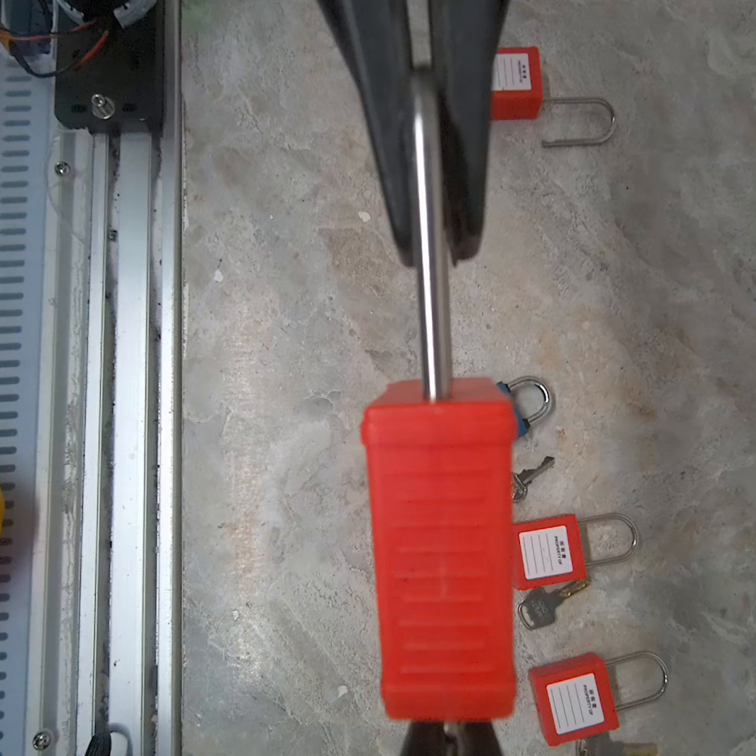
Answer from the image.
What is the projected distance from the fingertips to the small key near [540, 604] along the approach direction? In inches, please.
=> Roughly 6.9 inches ahead of the tips.
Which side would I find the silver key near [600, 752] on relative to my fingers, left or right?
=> Should be right.
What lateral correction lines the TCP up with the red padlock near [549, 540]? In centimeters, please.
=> For the red padlock near [549, 540]: 7.3 centimeters to the right.
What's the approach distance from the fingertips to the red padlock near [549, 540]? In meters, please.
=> 0.182 meters along the approach axis.
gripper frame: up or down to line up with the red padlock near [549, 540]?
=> In the gripper's own frame, the vertical direction toward the red padlock near [549, 540] is down.
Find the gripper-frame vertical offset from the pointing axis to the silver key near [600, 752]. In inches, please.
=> The up/down offset of the silver key near [600, 752] from the tool axis, in the tool frame, is 8.4 inches down.
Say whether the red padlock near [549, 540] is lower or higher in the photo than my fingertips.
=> In the photo, the red padlock near [549, 540] appears higher than the fingertips.
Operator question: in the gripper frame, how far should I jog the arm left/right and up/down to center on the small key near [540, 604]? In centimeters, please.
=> To center the small key near [540, 604] on the tool axis, the gripper moves 7.0 centimeters to the right and 14.1 centimeters down.
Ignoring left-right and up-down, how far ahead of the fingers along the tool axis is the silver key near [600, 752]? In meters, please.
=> 0.128 meters more.
